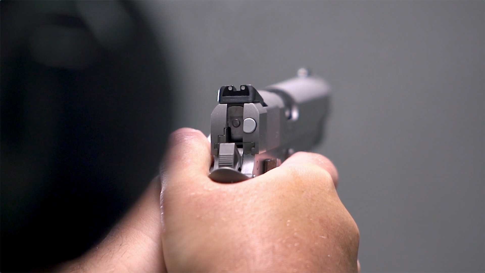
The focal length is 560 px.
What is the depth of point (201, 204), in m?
0.256
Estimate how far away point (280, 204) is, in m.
0.254
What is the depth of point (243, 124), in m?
0.290
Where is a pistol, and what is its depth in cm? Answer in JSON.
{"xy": [265, 126], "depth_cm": 30.5}
